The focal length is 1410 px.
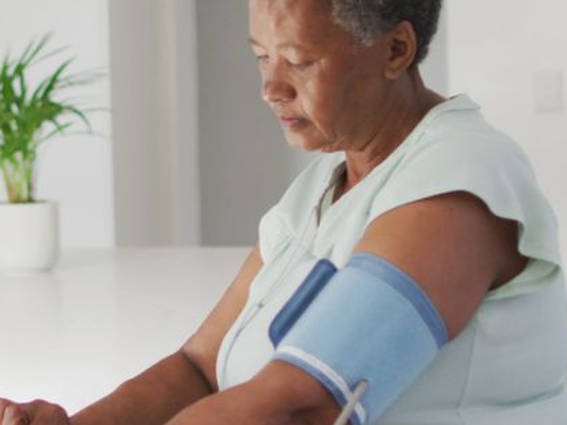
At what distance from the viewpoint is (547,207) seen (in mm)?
1360

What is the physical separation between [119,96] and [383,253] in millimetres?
2889

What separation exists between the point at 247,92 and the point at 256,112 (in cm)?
8

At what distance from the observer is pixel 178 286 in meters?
2.48

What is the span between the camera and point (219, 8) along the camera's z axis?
515 centimetres

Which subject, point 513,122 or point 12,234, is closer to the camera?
point 12,234

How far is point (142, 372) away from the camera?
5.45ft

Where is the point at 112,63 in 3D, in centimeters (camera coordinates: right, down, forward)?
(-49, -43, 400)

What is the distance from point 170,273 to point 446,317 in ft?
4.69

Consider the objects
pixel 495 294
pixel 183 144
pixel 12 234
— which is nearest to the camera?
pixel 495 294

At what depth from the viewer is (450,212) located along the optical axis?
4.23 feet

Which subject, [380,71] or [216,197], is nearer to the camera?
[380,71]

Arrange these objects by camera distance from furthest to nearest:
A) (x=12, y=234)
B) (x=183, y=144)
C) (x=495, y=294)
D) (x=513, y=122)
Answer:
1. (x=183, y=144)
2. (x=513, y=122)
3. (x=12, y=234)
4. (x=495, y=294)

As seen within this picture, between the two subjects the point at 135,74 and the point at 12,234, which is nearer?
the point at 12,234

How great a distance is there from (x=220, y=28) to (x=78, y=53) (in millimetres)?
1239

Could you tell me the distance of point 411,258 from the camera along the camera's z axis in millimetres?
1246

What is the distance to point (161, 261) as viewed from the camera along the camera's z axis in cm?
283

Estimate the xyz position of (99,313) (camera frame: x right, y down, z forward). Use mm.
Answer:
(-291, 160, 2213)

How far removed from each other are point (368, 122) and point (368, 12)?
127 millimetres

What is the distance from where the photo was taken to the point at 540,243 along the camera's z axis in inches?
51.6

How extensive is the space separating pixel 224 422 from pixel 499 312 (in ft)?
0.96

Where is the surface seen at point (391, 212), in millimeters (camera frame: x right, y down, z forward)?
(97, 0, 1296)

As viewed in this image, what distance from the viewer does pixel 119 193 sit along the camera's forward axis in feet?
13.4
